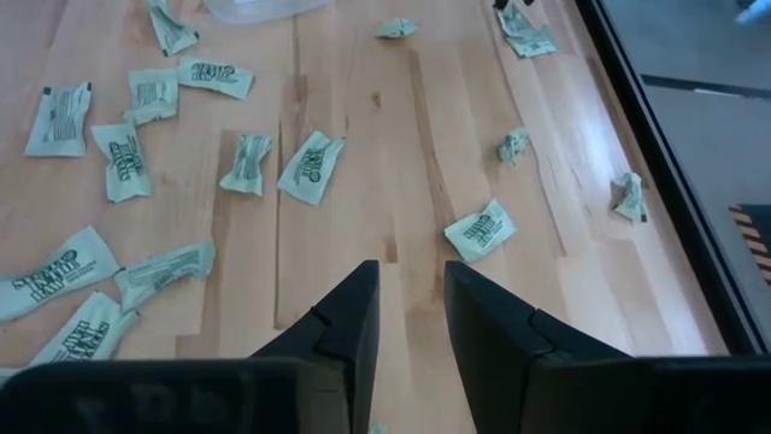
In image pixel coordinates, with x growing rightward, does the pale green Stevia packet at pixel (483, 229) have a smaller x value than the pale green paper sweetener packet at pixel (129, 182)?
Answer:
no
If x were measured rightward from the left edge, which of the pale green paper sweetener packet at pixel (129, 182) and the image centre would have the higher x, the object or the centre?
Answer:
the centre
